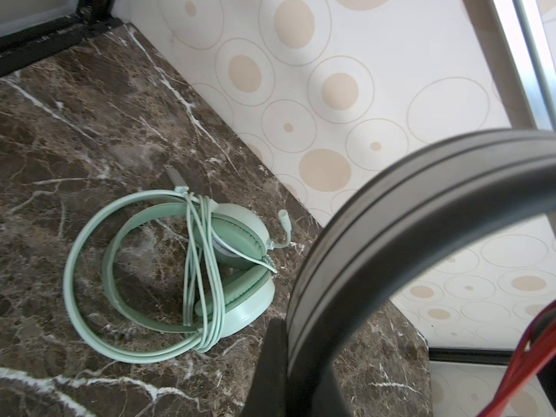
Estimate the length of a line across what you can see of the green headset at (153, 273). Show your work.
Actual size: about 21.3 cm
Edges: (69, 252), (270, 302)
Size in the image = sqrt((270 - 69)^2 + (302 - 252)^2) = 207 px
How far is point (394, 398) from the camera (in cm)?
61.7
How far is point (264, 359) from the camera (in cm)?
7.1
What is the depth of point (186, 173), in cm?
39.8
